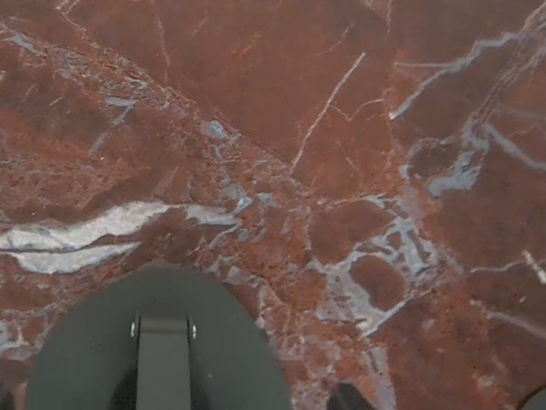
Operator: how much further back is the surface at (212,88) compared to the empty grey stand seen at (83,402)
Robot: 0.039 metres.
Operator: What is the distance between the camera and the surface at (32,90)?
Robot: 0.176 metres.
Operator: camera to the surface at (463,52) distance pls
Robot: 0.217 metres.
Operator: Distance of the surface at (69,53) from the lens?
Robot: 0.182 metres.
